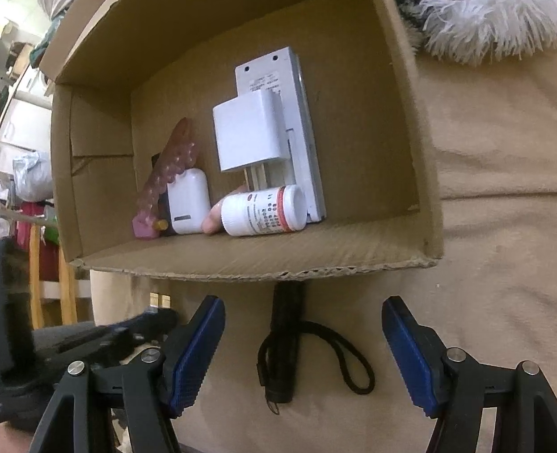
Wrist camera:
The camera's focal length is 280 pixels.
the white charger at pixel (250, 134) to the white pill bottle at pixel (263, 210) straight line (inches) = 1.7
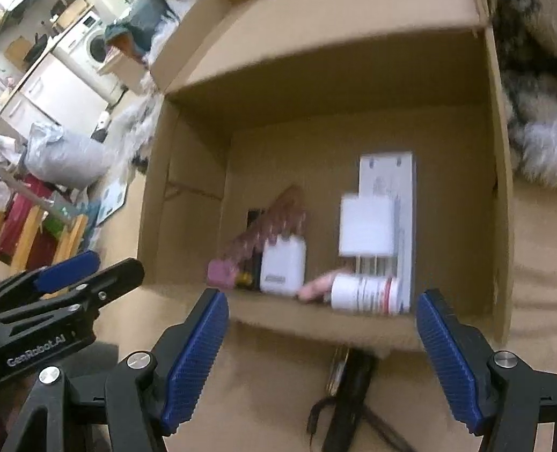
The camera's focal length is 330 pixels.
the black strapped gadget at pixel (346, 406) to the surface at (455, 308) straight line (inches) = 4.3
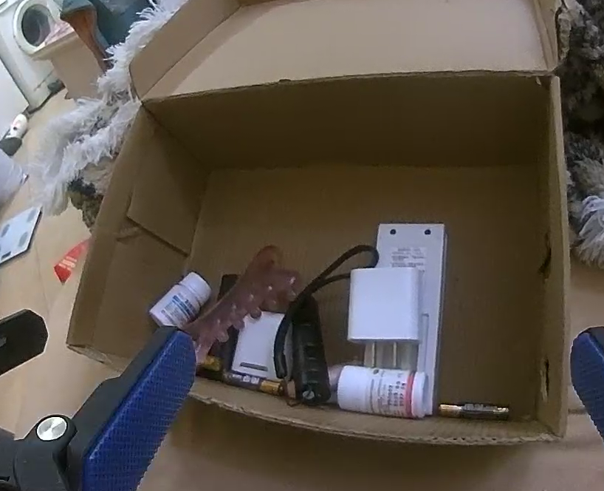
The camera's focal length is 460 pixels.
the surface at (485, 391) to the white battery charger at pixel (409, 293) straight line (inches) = 3.1
